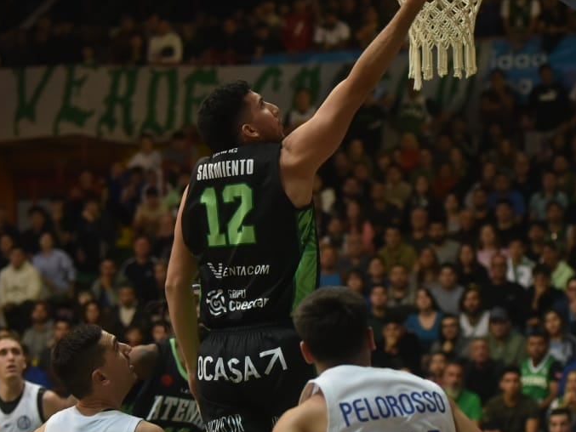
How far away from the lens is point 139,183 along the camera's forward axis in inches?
733

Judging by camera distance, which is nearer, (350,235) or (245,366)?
(245,366)

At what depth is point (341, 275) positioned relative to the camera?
15.4 metres

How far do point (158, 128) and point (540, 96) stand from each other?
5376mm

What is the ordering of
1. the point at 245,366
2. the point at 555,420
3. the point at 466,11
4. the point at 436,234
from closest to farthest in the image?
the point at 245,366
the point at 466,11
the point at 555,420
the point at 436,234

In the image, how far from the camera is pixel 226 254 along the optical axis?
554 centimetres

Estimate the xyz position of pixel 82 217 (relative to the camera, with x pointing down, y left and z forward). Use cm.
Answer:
(2, 255, 1828)

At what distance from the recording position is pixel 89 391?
5639mm

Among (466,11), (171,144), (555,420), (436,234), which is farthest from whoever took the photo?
(171,144)

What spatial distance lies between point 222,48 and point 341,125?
15497 millimetres

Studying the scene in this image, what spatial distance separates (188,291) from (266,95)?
1355 centimetres

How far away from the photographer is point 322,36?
64.4ft

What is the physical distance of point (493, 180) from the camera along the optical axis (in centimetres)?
1649

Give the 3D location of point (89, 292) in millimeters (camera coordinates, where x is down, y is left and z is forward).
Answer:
(870, 2239, 16689)

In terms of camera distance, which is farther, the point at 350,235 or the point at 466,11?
the point at 350,235

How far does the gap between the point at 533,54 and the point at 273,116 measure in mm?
12754

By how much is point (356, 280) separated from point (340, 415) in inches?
417

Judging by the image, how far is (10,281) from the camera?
17315 millimetres

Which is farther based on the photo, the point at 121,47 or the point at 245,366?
the point at 121,47

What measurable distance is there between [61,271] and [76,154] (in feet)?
16.6

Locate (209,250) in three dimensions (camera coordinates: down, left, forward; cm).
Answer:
(13, 30, 562)

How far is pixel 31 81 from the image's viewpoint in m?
20.6

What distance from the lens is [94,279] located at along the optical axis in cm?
1761
